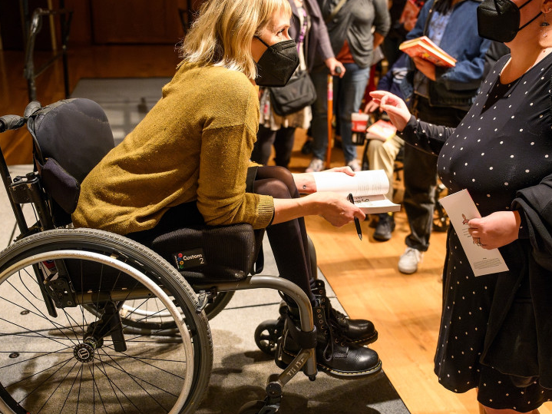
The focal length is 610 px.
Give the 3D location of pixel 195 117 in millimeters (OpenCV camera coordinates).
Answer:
(-195, -218, 1493)

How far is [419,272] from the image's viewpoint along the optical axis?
2918 millimetres

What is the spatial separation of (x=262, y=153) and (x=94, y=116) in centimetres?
188

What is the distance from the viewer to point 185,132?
1.51m

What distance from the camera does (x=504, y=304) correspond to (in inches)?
50.0

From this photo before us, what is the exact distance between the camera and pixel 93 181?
5.39ft

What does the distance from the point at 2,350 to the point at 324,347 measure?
1.16m

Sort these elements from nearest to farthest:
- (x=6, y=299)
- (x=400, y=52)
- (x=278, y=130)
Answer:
(x=6, y=299)
(x=278, y=130)
(x=400, y=52)

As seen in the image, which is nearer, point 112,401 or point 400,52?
point 112,401

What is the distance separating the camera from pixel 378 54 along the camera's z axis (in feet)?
14.0

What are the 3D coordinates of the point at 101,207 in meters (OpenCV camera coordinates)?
(-0.45, 0.00, 1.60)

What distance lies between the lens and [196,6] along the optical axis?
920cm

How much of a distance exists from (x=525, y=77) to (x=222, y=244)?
0.82m

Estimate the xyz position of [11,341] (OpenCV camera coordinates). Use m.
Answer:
(-0.95, 0.48, 2.27)

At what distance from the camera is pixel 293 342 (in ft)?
6.13

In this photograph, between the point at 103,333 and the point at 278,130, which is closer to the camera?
the point at 103,333

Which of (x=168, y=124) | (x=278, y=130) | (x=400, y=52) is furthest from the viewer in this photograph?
(x=400, y=52)

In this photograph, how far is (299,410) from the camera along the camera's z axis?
1.94 m

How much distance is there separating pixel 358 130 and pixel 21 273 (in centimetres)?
171

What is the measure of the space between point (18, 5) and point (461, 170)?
8228 millimetres

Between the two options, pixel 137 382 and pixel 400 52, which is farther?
pixel 400 52

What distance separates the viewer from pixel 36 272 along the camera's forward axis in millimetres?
1705

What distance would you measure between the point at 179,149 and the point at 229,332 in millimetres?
1012
